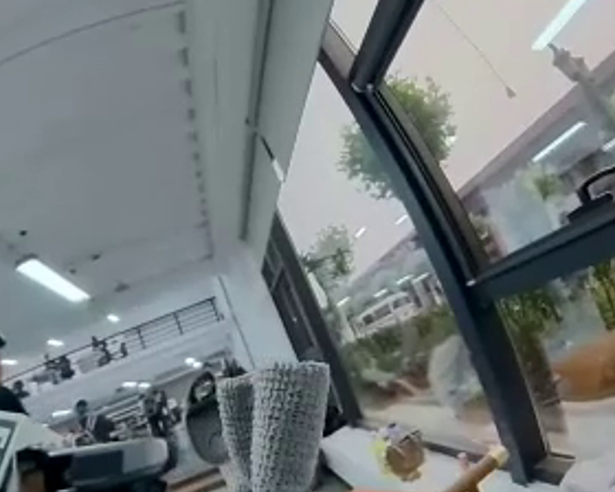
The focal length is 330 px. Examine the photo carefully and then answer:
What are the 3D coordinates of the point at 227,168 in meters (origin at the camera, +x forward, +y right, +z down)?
(2.683, -0.633, -0.644)

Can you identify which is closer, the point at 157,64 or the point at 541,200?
the point at 541,200

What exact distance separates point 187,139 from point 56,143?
0.962 meters

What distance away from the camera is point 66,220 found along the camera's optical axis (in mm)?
2498

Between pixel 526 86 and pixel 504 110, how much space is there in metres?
0.086

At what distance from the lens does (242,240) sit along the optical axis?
153.08 inches

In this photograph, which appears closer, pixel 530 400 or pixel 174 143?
pixel 530 400

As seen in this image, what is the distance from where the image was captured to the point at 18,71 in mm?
1347

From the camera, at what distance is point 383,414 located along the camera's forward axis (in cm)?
217.6

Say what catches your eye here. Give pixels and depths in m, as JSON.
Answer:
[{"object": "cloth", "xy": [282, 422], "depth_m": 0.087}]

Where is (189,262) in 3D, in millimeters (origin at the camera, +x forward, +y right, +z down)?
(4113, -1498, 173)

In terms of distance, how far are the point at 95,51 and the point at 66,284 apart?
2.215 m

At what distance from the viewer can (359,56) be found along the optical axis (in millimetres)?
1138

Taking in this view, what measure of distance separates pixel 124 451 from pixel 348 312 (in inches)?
82.85

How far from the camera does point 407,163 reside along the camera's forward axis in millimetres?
1118

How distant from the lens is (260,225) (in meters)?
3.059

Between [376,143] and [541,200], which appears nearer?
[541,200]

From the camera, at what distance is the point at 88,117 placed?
1864mm
